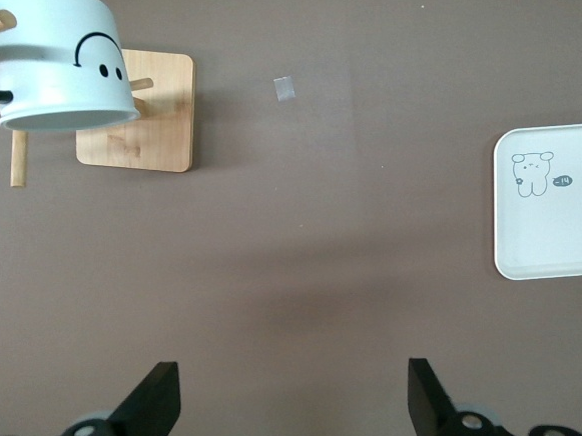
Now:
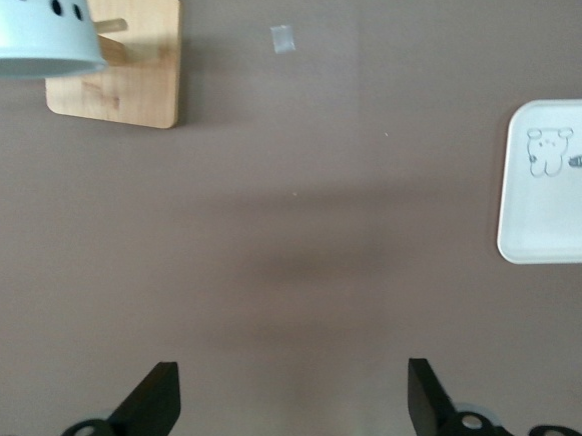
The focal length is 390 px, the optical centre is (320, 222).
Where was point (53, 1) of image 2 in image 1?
[101, 66]
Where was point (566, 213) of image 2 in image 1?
[557, 230]
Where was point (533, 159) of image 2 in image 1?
[520, 181]
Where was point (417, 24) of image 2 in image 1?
[402, 69]
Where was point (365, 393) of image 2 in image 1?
[379, 420]
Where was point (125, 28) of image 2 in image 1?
[152, 85]
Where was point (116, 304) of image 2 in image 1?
[135, 340]
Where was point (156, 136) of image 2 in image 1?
[173, 179]
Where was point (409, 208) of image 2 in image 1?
[408, 233]
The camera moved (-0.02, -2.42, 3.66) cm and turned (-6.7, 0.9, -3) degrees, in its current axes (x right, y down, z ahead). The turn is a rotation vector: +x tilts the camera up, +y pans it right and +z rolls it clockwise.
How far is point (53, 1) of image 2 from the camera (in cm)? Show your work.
Same point in image 1: (101, 66)
Lens distortion: small
Corrected for the turn = (101, 66) rotated by (6.7, -0.9, 3) degrees = (90, -4)
Disparity in x = 90 - 53 = 37 px
Pixels from centre = 90 - 320 = -230 px
Depth = (focal length · move right - pixels from centre · move ahead) / disparity = (390 · (-0.02) - (-230) · 3.66) / 37 = (-7.8 - (-841.8)) / 37 = 834 / 37 = 22.5 cm
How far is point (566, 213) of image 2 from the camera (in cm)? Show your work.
Same point in image 1: (557, 230)
Lens distortion: small
Corrected for the turn = (557, 230) rotated by (6.7, -0.9, 3) degrees = (550, 197)
Disparity in x = 550 - 566 = -16 px
Pixels from centre = 550 - 320 = 230 px
Depth = (focal length · move right - pixels from centre · move ahead) / disparity = (390 · (-0.02) - 230 · 3.66) / (-16) = (-7.8 - 841.8) / (-16) = -849.6 / (-16) = 53.1 cm
